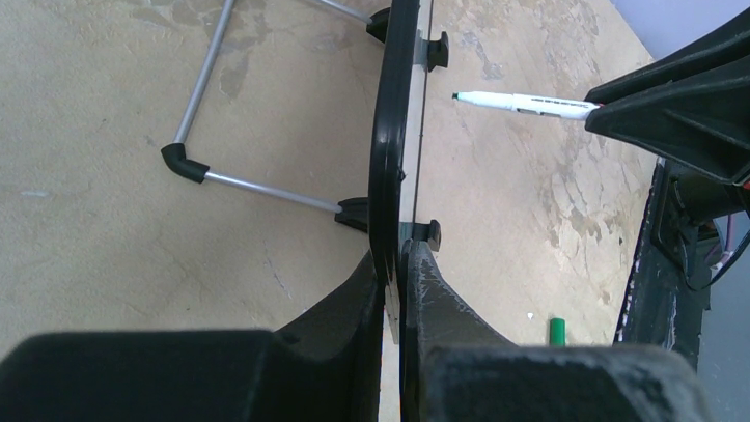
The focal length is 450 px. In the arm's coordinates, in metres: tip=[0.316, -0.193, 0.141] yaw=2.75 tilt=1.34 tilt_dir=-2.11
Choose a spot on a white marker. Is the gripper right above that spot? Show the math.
White marker: pixel (531, 105)
Spot straight below the gripper: (283, 310)
Gap right in the image ≈ 0.080 m
Gap up in the image ≈ 0.096 m
Image right, in the arm's axes = (cos(yaw), sin(yaw)) = (cos(2.75), sin(2.75)) = (-0.924, 0.382)
Image up, in the arm's axes = (-sin(yaw), cos(yaw)) = (-0.382, -0.924)
Move = gap right × image right + gap up × image up = 0.080 × (-0.924, 0.382) + 0.096 × (-0.382, -0.924) = (-0.111, -0.058) m
New position = tip + move = (0.316, -0.193) + (-0.111, -0.058) = (0.205, -0.251) m
Distance to move = √((-0.111)² + (-0.058)²) = 0.125 m
Lined up (within 0.02 m)? 0.125 ≥ 0.02, so no
